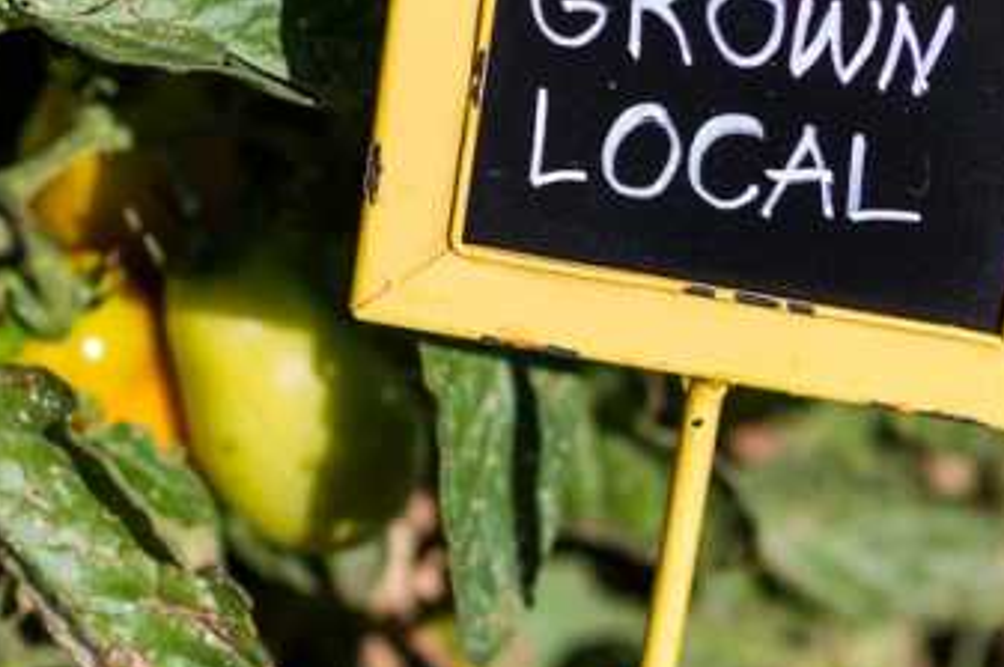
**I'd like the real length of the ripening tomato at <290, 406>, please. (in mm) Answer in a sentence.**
The object referred to as the ripening tomato at <290, 406> is roughly 59 mm long.

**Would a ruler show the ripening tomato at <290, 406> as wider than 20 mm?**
Yes.

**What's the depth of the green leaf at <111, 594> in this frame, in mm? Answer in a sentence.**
The green leaf at <111, 594> sits 681 mm from the camera.

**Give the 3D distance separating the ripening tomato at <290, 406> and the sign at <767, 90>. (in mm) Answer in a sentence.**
The distance separating the ripening tomato at <290, 406> and the sign at <767, 90> is roughly 142 mm.

